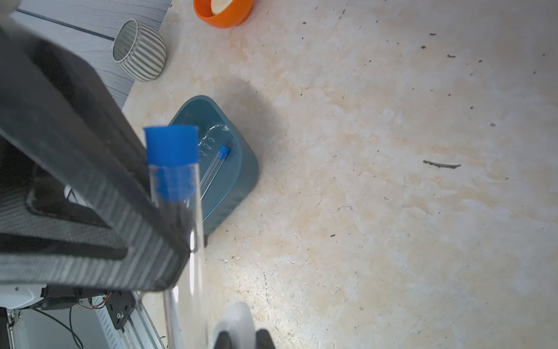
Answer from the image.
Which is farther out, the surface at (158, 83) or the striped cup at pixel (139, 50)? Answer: surface at (158, 83)
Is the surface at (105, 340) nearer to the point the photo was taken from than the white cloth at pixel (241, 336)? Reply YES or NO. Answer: NO
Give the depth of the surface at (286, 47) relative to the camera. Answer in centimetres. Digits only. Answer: 38.3
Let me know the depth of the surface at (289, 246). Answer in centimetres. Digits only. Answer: 32.5
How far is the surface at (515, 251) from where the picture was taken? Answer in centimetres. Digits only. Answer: 24.0
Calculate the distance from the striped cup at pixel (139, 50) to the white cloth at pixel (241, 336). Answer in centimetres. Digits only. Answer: 51.1
